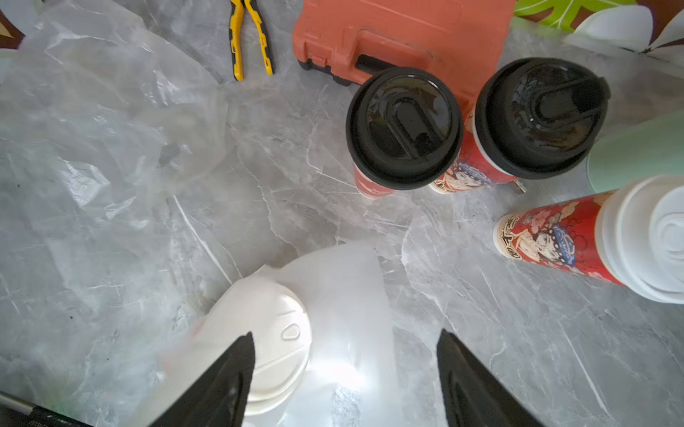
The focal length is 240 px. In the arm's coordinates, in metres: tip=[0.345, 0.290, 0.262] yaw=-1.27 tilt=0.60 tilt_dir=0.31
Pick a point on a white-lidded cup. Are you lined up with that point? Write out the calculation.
White-lidded cup: pixel (555, 236)
Where the gripper would land, going straight down: (343, 276)
Gap right in the picture ≈ 0.208 m
Gap up in the picture ≈ 0.049 m
Picture right, in the arm's axes = (cos(yaw), sin(yaw)) = (cos(-1.27), sin(-1.27)) = (0.296, -0.955)
Picture up, in the arm's axes = (-sin(yaw), cos(yaw)) = (0.955, 0.296)
Move = gap right × picture right + gap up × picture up = 0.208 × (0.296, -0.955) + 0.049 × (0.955, 0.296) = (0.108, -0.184) m
New position = tip + move = (0.345, 0.290) + (0.108, -0.184) = (0.453, 0.106) m
Length of the move = √(0.108² + (-0.184)²) = 0.213 m
Lined up (within 0.02 m)? 0.213 ≥ 0.02, so no
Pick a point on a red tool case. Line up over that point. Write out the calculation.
Red tool case: pixel (399, 33)
Where the gripper would land, going straight down: (343, 276)
Gap right in the picture ≈ 0.071 m
Gap up in the picture ≈ 0.293 m
Picture right, in the arm's axes = (cos(yaw), sin(yaw)) = (cos(-1.27), sin(-1.27)) = (0.296, -0.955)
Picture up, in the arm's axes = (-sin(yaw), cos(yaw)) = (0.955, 0.296)
Move = gap right × picture right + gap up × picture up = 0.071 × (0.296, -0.955) + 0.293 × (0.955, 0.296) = (0.301, 0.019) m
New position = tip + move = (0.345, 0.290) + (0.301, 0.019) = (0.646, 0.309) m
Length of the move = √(0.301² + 0.019²) = 0.302 m
Already lined up (within 0.02 m)? 0.302 ≥ 0.02, so no
